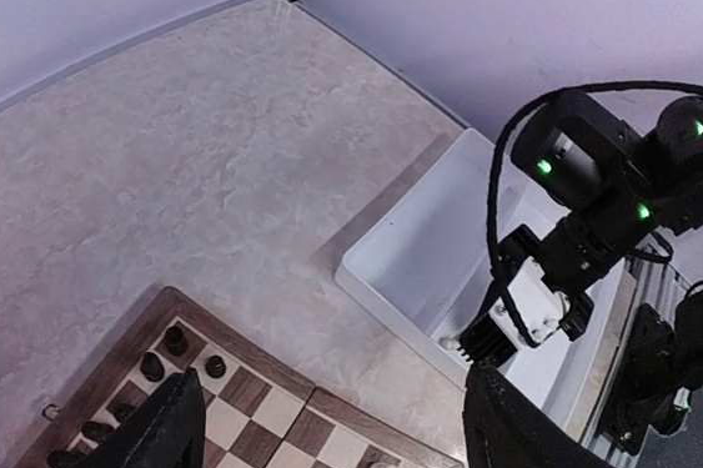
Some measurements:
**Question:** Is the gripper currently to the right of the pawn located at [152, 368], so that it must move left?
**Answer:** Yep.

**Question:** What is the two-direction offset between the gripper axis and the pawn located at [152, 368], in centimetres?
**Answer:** Left 12.8 cm, then down 16.6 cm.

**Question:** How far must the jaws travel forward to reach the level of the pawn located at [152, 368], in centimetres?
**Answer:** 13.3 cm.

